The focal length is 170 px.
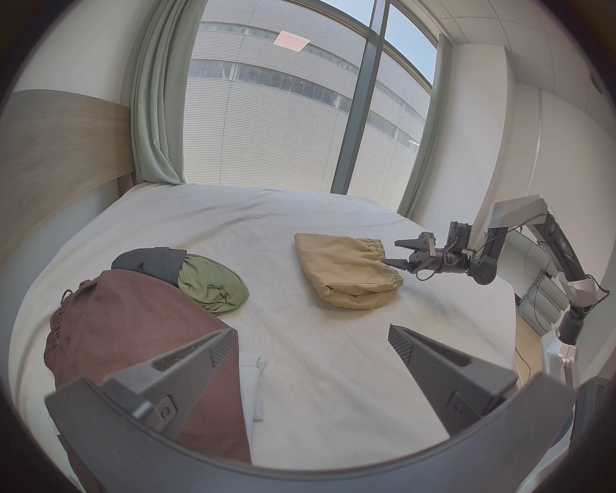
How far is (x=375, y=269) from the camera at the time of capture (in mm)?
371

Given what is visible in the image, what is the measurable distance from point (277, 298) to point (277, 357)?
0.109 metres

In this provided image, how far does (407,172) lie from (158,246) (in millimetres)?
2321

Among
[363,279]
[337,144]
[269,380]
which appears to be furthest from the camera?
[337,144]

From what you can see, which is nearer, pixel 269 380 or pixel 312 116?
pixel 269 380

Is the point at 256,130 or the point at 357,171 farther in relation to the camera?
the point at 357,171

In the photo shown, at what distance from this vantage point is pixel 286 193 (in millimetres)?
1051

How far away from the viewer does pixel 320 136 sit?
1.225m

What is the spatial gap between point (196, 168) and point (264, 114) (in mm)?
595

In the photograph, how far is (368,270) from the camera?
364mm

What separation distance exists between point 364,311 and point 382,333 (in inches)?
2.22

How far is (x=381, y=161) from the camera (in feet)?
4.953

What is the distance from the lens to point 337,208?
950 millimetres

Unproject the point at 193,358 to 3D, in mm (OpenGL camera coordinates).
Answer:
(-48, -47, -53)

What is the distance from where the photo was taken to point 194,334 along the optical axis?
0.174m

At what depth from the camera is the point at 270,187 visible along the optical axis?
3.533ft

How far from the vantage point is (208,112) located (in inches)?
30.33

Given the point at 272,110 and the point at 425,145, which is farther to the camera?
the point at 425,145

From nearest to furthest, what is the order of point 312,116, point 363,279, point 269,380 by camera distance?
1. point 269,380
2. point 363,279
3. point 312,116

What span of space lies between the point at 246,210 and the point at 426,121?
2.149 m

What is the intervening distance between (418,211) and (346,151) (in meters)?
1.184

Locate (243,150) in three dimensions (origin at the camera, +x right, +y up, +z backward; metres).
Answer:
(-0.450, 0.679, -1.024)

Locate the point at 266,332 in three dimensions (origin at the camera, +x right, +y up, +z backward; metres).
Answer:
(-0.064, -0.132, -0.236)
